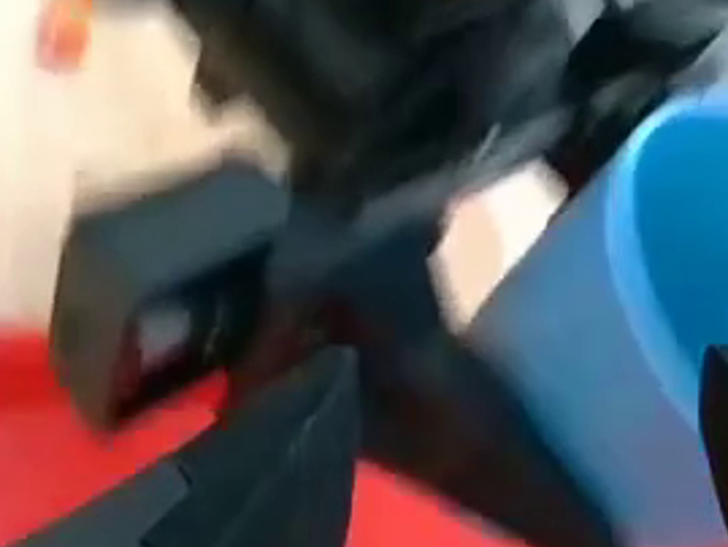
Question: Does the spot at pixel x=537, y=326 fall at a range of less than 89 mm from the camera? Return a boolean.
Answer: false

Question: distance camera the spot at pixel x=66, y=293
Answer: 138 mm

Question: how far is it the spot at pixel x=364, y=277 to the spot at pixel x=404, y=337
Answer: 12 mm

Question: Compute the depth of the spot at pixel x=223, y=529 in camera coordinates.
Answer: 63 mm

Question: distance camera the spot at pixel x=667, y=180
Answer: 166 mm

